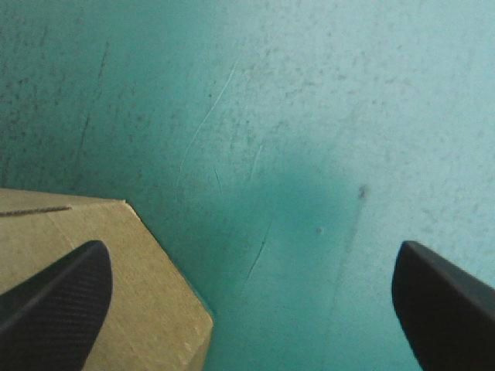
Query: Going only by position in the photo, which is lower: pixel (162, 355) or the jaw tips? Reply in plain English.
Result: Pixel (162, 355) is lower in the photo.
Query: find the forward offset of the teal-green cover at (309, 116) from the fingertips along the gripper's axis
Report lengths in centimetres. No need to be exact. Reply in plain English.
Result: Measured along the approach axis, the fingertips are short of the teal-green cover at (309, 116) by 14 centimetres.
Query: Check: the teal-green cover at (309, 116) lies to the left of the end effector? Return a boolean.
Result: False
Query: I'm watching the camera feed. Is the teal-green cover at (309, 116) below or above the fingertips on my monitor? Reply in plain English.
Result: In the photo, the teal-green cover at (309, 116) is above the fingertips.
